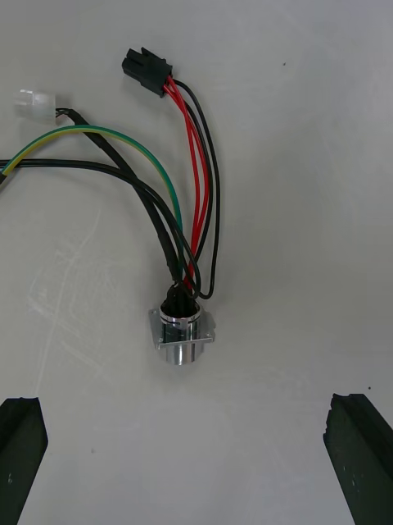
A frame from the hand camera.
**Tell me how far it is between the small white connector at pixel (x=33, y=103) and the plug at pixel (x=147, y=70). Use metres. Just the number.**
0.063

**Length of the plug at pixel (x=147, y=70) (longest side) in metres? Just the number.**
0.024

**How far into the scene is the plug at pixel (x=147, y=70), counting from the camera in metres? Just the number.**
0.163

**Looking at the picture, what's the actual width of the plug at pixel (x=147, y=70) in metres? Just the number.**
0.016

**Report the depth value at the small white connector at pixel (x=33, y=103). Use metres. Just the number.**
0.168

